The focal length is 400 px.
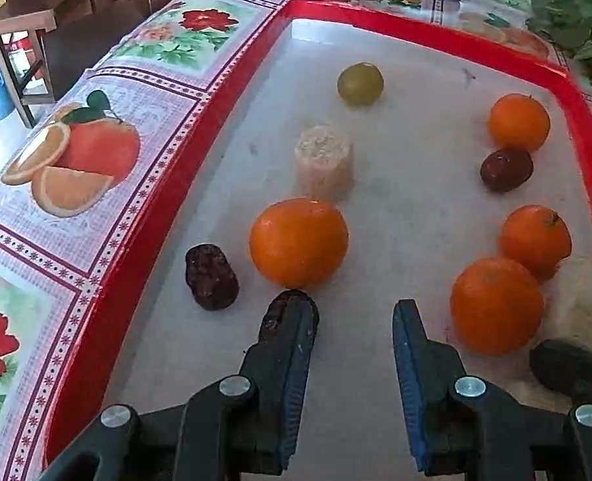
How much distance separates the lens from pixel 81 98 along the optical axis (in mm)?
206

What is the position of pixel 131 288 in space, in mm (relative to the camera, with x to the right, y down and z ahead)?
(-61, 18, 139)

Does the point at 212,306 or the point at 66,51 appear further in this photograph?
the point at 66,51

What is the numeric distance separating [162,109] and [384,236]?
13.7cm

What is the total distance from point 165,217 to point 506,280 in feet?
0.429

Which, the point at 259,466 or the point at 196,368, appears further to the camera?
the point at 196,368

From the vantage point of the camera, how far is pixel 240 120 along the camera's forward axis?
203 millimetres

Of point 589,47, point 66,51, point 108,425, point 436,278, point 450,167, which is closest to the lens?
point 108,425

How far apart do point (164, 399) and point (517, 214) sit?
0.522ft

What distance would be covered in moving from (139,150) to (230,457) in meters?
0.163

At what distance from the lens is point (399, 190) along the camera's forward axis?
0.603ft

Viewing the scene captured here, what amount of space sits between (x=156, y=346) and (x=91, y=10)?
1.372 m

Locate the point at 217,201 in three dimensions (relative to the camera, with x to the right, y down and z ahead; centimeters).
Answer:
(-3.5, -1.7, 17.8)

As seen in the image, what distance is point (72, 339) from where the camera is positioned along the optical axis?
14.1cm

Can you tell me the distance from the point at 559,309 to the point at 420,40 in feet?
0.631

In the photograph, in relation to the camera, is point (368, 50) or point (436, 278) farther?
point (368, 50)

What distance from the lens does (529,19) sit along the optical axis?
0.958 ft

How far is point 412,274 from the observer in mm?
161

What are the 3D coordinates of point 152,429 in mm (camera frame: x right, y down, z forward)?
(-31, 39, 74)

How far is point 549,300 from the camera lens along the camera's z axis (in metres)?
0.127

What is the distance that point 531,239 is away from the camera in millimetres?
145

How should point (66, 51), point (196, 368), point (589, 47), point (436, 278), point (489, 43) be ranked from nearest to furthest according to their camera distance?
point (196, 368)
point (436, 278)
point (489, 43)
point (589, 47)
point (66, 51)

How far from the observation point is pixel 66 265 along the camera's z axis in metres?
0.155
